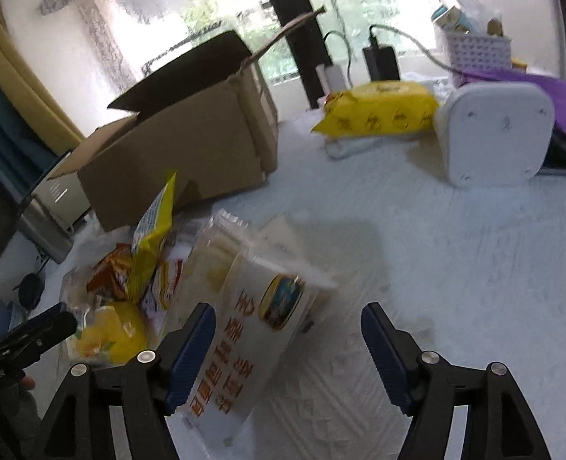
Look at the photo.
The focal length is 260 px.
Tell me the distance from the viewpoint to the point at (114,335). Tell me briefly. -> Around 169 mm.
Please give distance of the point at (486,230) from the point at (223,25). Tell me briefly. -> Estimated: 2048 mm.
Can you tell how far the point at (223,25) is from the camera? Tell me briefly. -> 1390 mm or so.
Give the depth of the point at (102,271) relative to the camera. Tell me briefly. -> Roughly 198 mm from the viewpoint.
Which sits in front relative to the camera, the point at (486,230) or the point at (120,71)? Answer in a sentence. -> The point at (486,230) is nearer.
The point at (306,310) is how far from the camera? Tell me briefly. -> About 111 mm from the camera.
